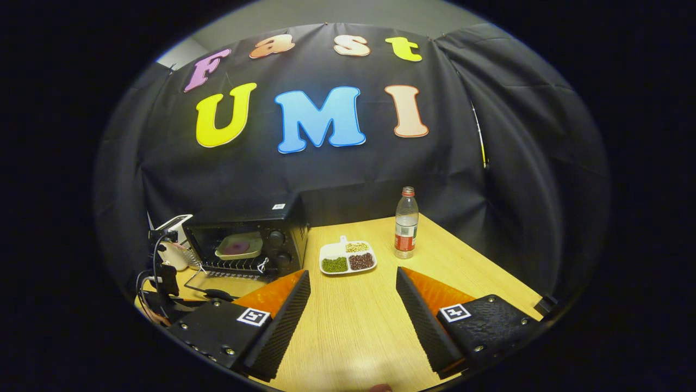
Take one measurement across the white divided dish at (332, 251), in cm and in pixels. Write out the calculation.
True span ≈ 15.5 cm
Opposite edges: (319, 257), (373, 251)
Span in the image = √((373 − 319)² + (257 − 251)²) = 54 px
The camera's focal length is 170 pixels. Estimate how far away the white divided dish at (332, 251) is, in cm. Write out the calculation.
Distance = focal length × true span ÷ span in the image = 170 × 15.5 ÷ 54 = 48.8 cm
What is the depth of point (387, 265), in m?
0.431
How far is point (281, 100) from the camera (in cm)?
55.4
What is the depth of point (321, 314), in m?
0.278
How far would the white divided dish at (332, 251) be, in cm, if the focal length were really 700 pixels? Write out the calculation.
Distance = focal length × true span ÷ span in the image = 700 × 15.5 ÷ 54 = 200.9 cm
